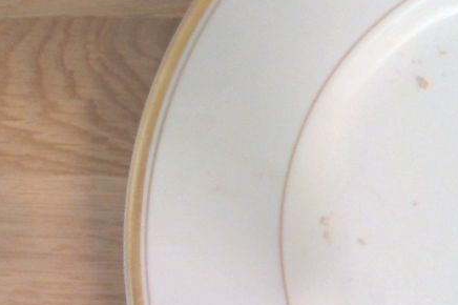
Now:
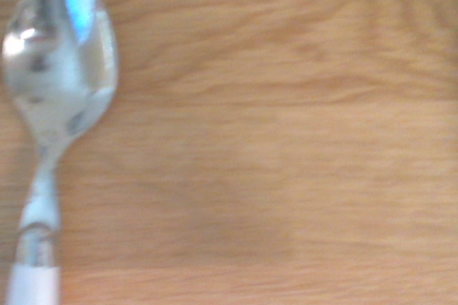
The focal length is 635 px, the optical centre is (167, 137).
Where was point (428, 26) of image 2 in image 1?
[56, 97]
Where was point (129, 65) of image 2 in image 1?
out of view
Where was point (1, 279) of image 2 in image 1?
out of view
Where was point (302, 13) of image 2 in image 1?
out of view
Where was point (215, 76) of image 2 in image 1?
out of view
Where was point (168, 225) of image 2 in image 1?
out of view
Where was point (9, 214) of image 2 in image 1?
out of view
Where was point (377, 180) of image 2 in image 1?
out of view
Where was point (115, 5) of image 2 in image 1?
out of view
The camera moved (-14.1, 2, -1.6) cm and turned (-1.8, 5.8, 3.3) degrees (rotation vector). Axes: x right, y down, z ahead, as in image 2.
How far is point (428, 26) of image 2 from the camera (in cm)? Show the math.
In image 1: (56, 97)
Lens distortion: small
Without the rotation = (56, 97) rotated by (1.8, -5.8, -3.3) degrees = (-15, 84)
Parallax in x = -15 - 428 = -443 px
Pixels from centre = -15 - 167 = -182 px
Depth = (focal length * move right - pixels from centre * move ahead) / parallax = (635 * (-14.1) - (-182) * (-1.6)) / (-443) = (-8953.5 - 291.2) / (-443) = -9244.7 / (-443) = 20.9 cm
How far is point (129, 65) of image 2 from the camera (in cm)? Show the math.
In image 1: out of view, so can't triangulate
Estimated depth ~ 20.8 cm
